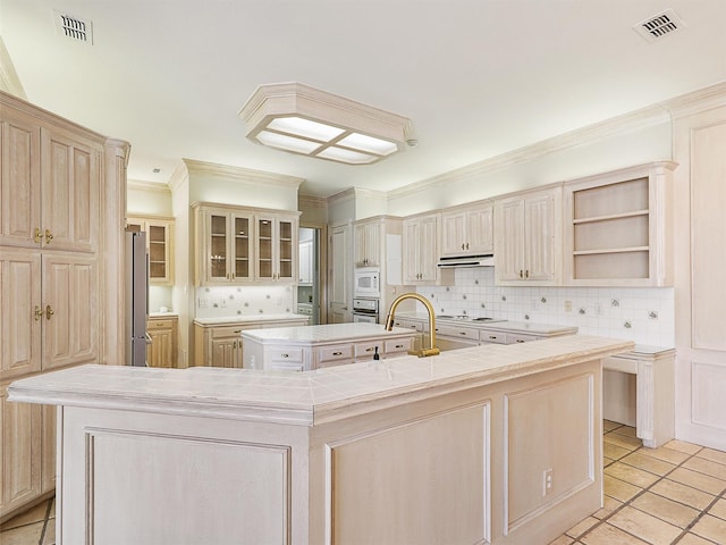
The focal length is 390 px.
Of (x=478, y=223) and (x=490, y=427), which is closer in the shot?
(x=490, y=427)

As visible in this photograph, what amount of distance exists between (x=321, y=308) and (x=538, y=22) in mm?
5667

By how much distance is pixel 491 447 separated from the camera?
1.67 m

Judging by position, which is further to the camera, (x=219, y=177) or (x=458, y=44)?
(x=219, y=177)

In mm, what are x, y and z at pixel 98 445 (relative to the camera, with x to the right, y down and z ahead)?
(-860, 562, 1281)

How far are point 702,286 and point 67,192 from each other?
471 centimetres

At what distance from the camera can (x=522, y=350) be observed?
6.23 ft

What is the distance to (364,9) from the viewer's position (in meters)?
2.20

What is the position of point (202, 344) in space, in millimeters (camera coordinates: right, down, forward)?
(-1926, 864, 4734)

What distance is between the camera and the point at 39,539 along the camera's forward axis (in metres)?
2.05

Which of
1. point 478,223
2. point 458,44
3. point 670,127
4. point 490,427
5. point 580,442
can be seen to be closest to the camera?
point 490,427

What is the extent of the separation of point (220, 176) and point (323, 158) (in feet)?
6.56

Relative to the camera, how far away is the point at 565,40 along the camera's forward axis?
2.51 meters

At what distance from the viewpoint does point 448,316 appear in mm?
5547

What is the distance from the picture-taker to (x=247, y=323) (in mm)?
4957

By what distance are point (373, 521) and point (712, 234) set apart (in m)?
3.51

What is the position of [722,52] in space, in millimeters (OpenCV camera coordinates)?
(2417, -1478, 2656)

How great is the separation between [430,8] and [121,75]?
229 centimetres

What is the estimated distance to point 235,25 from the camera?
2346 mm

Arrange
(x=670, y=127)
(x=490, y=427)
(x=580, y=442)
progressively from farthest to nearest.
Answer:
(x=670, y=127) > (x=580, y=442) > (x=490, y=427)

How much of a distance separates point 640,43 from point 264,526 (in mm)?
3362

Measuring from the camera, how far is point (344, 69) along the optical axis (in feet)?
9.29
